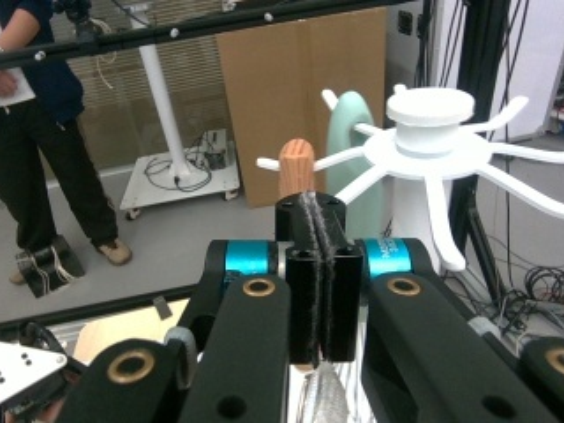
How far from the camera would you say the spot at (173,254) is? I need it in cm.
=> 177.3 centimeters.
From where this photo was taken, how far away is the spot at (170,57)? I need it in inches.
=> 86.6 inches.
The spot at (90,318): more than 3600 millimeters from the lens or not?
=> No.
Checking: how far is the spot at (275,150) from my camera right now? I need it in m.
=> 1.881 meters.
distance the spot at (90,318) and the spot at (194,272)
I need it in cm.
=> 44.4 centimeters.
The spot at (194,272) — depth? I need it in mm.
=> 1659 millimeters.
